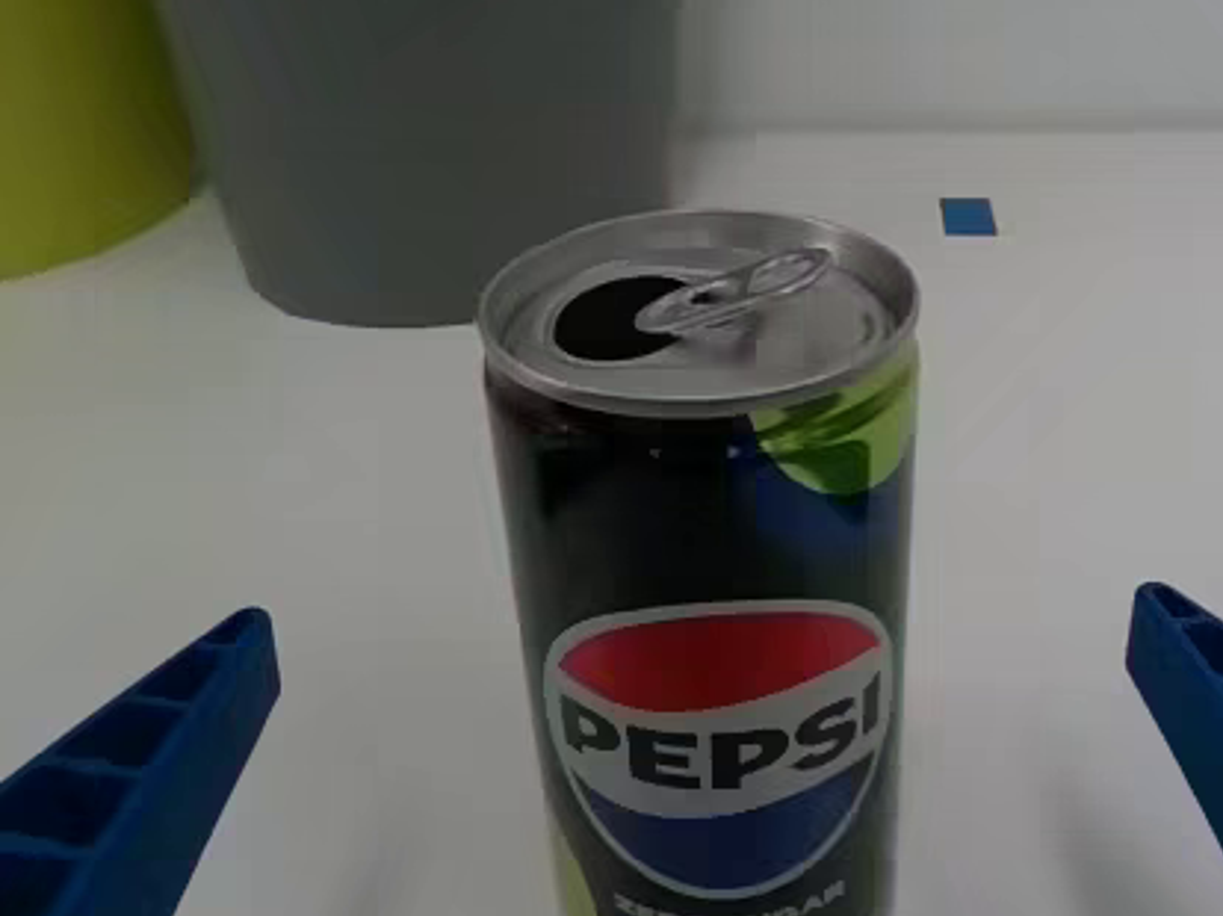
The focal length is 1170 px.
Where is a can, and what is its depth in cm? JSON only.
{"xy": [707, 486], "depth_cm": 11.8}
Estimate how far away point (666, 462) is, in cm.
11.7
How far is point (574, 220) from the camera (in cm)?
37.1
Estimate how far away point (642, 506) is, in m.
0.120
